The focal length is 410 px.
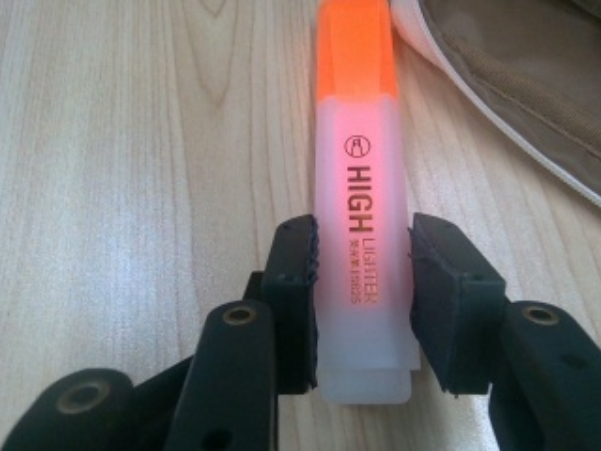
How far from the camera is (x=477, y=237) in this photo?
0.113 m

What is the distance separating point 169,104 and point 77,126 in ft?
0.103

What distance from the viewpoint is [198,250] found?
0.396 feet

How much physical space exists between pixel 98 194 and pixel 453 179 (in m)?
0.109

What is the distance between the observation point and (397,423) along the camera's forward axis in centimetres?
9.9

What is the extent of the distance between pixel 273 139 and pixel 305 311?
0.074 m

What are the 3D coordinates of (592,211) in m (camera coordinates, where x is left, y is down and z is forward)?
(-0.084, -0.004, 0.112)

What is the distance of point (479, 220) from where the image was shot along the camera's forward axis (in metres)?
0.114

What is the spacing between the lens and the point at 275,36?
145 mm

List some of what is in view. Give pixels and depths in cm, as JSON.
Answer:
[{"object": "highlighter", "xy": [357, 188], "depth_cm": 9.4}]

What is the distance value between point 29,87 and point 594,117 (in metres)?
0.184

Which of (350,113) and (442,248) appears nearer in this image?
(442,248)

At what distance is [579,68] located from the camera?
0.385 feet

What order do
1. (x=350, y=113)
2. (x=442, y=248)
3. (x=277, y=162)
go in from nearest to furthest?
(x=442, y=248), (x=350, y=113), (x=277, y=162)

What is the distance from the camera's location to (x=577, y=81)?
0.382 feet

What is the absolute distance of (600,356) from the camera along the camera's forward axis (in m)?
0.054

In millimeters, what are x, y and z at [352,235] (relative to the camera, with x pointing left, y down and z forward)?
(-12, 2, 90)

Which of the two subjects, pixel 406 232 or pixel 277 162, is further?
pixel 277 162
